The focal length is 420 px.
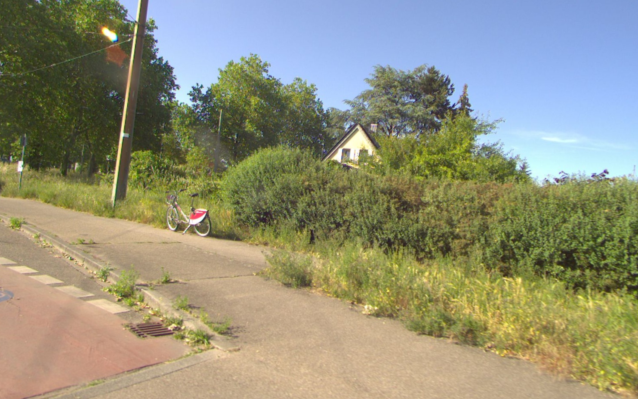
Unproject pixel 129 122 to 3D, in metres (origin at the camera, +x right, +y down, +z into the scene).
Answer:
(-6.24, -2.43, 13.80)

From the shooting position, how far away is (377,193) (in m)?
9.99

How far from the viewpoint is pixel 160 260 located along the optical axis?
294 inches

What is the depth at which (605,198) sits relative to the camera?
7.87 metres

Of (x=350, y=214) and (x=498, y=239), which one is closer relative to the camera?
(x=498, y=239)

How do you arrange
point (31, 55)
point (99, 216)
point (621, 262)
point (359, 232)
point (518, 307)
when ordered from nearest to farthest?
point (518, 307) → point (621, 262) → point (359, 232) → point (99, 216) → point (31, 55)

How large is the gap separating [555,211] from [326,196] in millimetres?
4793

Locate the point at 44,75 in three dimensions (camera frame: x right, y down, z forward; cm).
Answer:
(-1780, -775, 2706)

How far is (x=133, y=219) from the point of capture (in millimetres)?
12439

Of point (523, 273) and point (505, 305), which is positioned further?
point (523, 273)

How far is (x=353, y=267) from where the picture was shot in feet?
20.6

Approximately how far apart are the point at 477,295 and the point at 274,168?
7.34 metres

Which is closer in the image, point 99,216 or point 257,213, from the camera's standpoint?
point 257,213

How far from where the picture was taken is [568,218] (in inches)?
301

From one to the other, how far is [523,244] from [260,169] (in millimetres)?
6560

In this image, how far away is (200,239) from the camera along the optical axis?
10411 millimetres

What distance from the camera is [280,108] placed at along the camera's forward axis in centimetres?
5563

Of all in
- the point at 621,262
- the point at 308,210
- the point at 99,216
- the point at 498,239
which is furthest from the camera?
the point at 99,216

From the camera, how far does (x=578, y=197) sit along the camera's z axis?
7.91 metres

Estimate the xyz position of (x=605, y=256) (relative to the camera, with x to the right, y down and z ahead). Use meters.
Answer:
(4.90, 0.95, 7.40)

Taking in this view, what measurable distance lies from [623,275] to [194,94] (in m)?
50.3

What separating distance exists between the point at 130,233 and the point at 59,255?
274cm

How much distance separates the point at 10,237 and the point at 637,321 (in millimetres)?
10481
